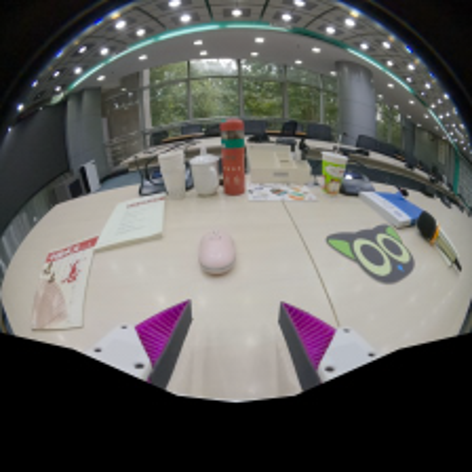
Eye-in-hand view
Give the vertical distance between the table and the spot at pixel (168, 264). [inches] 0.0
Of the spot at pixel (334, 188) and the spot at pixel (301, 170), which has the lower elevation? spot at pixel (334, 188)
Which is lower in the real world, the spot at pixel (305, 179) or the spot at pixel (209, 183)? spot at pixel (305, 179)
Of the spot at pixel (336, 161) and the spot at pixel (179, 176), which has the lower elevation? spot at pixel (179, 176)
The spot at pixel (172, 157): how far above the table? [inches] 5.1
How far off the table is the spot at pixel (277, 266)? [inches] 0.0
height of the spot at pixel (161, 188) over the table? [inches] 0.7
